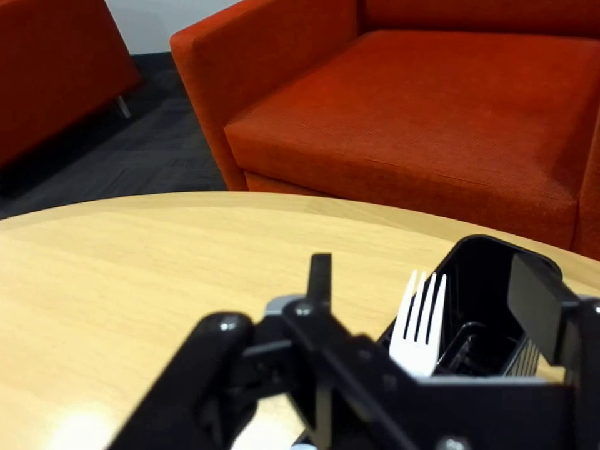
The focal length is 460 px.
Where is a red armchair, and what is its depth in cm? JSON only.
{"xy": [432, 125], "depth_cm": 79.3}
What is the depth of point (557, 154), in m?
0.670
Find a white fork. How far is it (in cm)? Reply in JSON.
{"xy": [415, 352], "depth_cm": 22.8}
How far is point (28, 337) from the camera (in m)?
0.455
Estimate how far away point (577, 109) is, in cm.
74.9
